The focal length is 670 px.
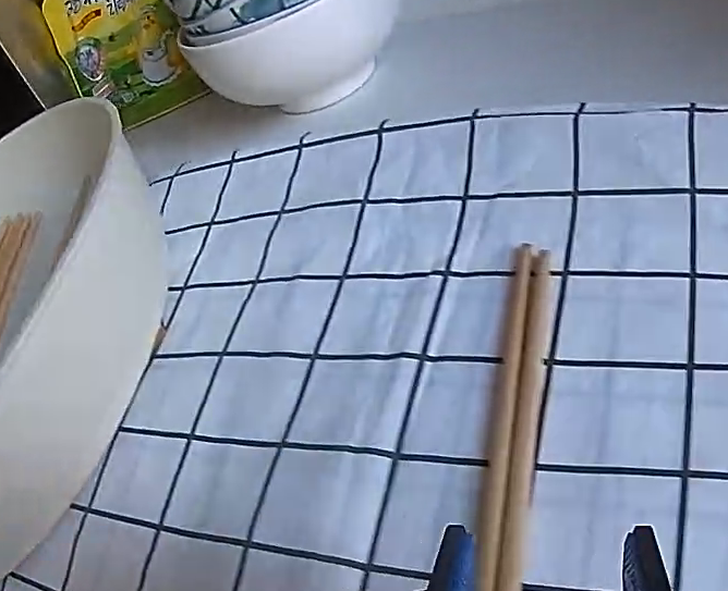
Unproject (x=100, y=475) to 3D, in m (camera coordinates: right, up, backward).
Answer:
(-0.121, -0.073, -0.276)

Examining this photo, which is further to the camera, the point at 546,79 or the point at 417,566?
the point at 546,79

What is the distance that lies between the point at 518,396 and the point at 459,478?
0.03 m

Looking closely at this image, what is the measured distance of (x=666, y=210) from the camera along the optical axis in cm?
23.9

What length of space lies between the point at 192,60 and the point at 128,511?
24.0 centimetres

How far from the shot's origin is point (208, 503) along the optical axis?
0.24 m

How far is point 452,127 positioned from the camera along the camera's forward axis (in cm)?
29.5

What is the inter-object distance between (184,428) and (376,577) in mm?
113

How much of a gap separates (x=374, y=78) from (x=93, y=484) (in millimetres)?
276

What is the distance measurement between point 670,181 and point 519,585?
163 mm

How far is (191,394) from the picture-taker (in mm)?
282

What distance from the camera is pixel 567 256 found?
0.25m

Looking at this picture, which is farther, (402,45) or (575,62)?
(402,45)

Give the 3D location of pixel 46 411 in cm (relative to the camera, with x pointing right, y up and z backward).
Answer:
(-12.5, -3.9, -23.6)

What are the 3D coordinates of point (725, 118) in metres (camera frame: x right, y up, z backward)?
(0.137, 0.075, -0.231)

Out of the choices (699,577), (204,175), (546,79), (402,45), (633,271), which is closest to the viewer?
(699,577)

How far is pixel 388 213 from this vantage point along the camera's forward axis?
296mm

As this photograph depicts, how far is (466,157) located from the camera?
288 millimetres

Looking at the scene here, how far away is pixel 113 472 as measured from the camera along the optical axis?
27.3 cm

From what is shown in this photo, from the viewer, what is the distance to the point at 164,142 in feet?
1.54

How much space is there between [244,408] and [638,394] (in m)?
0.15

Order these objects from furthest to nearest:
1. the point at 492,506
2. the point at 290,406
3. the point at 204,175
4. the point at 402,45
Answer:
the point at 402,45
the point at 204,175
the point at 290,406
the point at 492,506

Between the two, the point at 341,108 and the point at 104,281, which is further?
the point at 341,108
